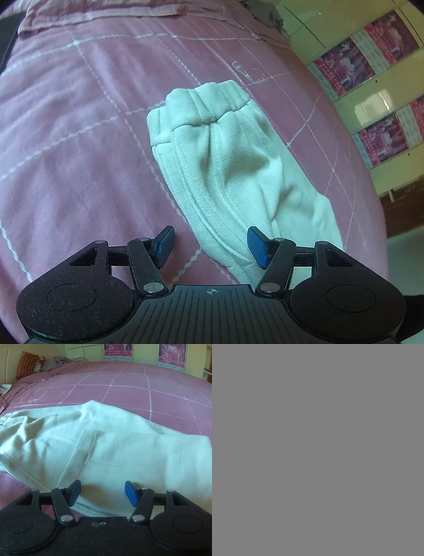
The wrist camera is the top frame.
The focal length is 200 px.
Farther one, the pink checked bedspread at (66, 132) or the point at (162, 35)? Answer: Looks like the point at (162, 35).
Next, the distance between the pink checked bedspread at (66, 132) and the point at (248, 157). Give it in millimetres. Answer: roughly 179 millimetres
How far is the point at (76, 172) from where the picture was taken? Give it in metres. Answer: The camera is 0.13 metres from the point at (76, 172).
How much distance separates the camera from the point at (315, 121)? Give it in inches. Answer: Close to 21 inches.
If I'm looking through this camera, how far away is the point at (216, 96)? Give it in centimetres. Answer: The camera is 19 centimetres from the point at (216, 96).
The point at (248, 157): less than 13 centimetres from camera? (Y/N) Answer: N.
